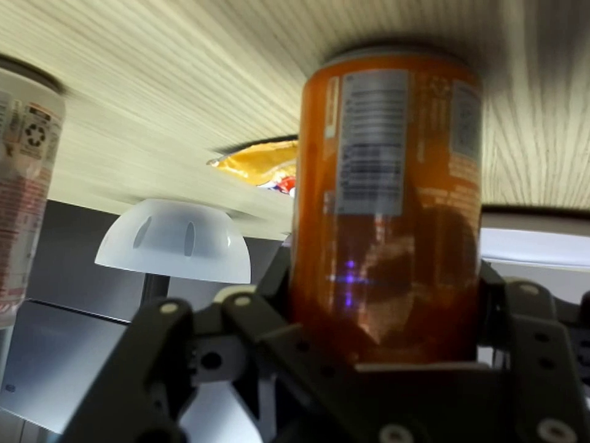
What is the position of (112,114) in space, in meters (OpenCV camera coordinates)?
(-0.085, -0.050, 0.207)

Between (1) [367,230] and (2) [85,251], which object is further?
(2) [85,251]

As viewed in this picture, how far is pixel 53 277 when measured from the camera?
6.838 ft

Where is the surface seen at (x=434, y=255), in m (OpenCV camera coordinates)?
(0.037, 0.009, 0.120)

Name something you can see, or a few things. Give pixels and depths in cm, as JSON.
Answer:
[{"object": "frosted bowl", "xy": [175, 240], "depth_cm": 48.2}, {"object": "yellow packet", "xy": [259, 163], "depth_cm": 23.1}, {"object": "desk", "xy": [163, 74], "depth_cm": 15.1}]

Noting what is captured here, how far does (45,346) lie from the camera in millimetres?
2067

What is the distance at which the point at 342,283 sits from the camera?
122 mm

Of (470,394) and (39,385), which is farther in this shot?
(39,385)

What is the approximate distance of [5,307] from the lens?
165 millimetres

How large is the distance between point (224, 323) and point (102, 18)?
0.286 ft

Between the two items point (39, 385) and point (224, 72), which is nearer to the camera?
point (224, 72)

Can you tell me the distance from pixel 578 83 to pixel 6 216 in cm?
18.6

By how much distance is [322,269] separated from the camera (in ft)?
0.413

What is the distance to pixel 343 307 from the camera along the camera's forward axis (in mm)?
122

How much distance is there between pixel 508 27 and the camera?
0.104 metres

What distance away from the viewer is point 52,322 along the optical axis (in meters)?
2.065

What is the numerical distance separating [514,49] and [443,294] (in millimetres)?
64

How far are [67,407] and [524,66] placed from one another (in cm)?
230.7
